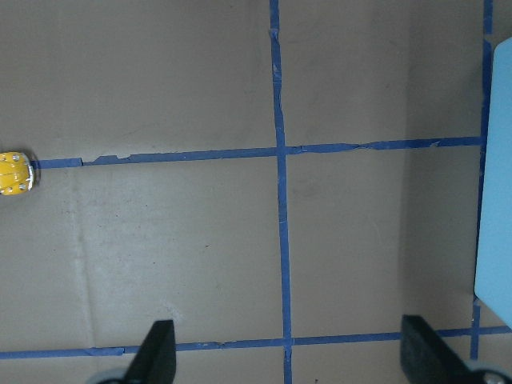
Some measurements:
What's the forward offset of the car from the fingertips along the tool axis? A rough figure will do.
roughly 26 cm
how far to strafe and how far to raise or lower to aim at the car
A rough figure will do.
left by 28 cm and up by 5 cm
